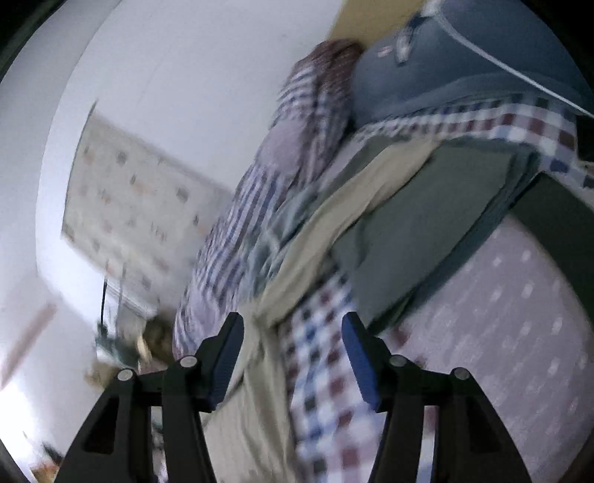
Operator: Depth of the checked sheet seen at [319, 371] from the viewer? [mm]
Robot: The checked sheet seen at [319, 371] sits about 278 mm away.
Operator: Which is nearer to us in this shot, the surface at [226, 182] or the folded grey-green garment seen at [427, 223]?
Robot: The folded grey-green garment seen at [427, 223].
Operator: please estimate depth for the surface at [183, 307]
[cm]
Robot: Roughly 123.2 cm from the viewpoint.
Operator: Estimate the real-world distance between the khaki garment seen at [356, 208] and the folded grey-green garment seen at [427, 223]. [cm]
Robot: 13.8 cm or so.
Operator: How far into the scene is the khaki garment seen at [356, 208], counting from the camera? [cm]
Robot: Its depth is about 33.3 cm.
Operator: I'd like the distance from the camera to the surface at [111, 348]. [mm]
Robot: I'd estimate 1372 mm.
